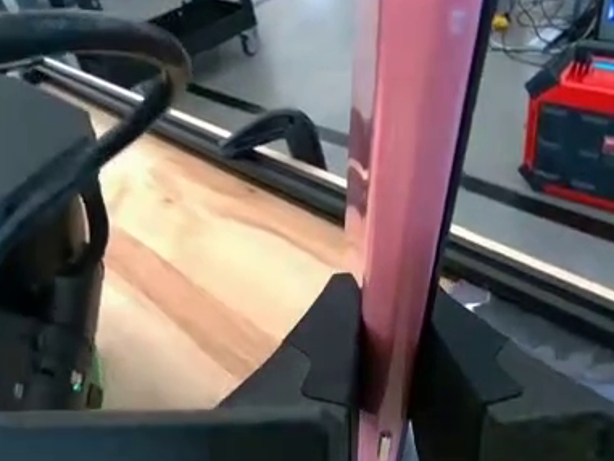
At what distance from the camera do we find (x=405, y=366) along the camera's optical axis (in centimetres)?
8.0

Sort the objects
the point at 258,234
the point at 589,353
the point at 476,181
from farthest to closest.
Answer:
the point at 476,181
the point at 258,234
the point at 589,353

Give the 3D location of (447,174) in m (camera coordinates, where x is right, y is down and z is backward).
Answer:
(0.016, -0.006, -0.060)

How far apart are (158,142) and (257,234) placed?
0.641ft

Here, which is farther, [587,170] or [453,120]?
[587,170]

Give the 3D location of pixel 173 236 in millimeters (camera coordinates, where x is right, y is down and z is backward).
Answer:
(-102, 4, -410)

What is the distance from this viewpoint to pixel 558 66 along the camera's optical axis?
1411 millimetres

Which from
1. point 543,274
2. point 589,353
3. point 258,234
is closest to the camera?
point 589,353

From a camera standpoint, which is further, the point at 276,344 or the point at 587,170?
the point at 587,170

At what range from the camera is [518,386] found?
62 mm

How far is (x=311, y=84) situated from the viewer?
251.9 centimetres

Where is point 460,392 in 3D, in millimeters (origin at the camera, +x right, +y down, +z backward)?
(19, 20, -66)

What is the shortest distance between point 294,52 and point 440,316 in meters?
2.957

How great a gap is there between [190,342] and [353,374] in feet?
0.899

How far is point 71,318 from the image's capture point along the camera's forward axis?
0.746ft

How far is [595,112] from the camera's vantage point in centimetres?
132.9

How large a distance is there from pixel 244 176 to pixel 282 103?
2.038 metres

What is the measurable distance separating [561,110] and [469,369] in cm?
152.3

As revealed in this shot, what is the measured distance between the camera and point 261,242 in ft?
1.261

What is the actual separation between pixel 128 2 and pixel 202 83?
41.32 inches

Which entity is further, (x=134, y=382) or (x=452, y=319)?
(x=134, y=382)

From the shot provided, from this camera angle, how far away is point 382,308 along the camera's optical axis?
73 mm

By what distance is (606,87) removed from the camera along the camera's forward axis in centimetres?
128.9
